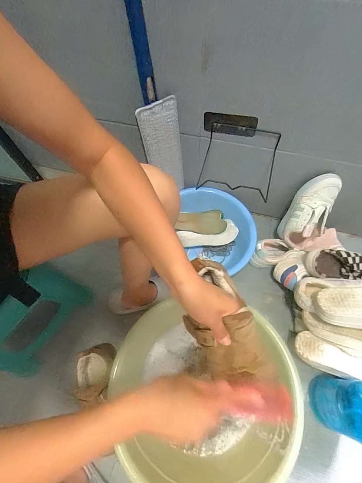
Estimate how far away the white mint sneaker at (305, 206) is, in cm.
66.8
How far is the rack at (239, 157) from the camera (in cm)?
67.3
